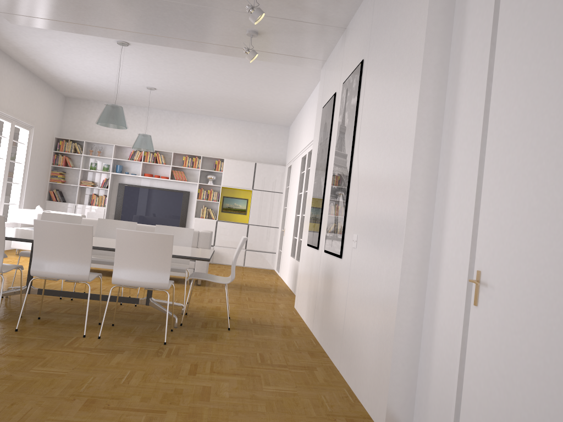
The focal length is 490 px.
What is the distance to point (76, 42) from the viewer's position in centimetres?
744

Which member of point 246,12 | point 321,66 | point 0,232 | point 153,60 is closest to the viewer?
point 0,232

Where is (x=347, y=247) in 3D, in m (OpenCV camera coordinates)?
(0.56, 0.39, 4.11)

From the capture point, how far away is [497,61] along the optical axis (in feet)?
7.46

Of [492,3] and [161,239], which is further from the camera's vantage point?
[161,239]

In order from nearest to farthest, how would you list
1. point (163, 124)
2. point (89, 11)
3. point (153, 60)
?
point (89, 11) < point (153, 60) < point (163, 124)

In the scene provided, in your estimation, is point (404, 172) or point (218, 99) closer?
point (404, 172)

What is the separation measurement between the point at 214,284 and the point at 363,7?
5.01 m

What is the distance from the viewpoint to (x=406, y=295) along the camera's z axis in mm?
2800

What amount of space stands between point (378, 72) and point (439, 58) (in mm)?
955

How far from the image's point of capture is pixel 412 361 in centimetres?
279

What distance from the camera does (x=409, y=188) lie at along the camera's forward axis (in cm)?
283

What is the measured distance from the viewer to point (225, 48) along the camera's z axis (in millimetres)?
6403

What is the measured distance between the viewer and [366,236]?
3.59m

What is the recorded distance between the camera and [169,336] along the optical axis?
4.39 m

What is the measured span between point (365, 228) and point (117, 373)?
2005 millimetres

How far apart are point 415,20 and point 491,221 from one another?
1537mm

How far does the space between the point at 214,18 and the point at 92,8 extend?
4.71 feet

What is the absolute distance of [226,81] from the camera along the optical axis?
8598 millimetres

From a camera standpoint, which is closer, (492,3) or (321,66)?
(492,3)

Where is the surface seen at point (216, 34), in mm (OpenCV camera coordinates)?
(-798, -2034, 5972)

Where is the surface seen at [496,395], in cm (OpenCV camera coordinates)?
(87, 78, 196)

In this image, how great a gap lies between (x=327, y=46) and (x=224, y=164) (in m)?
5.96
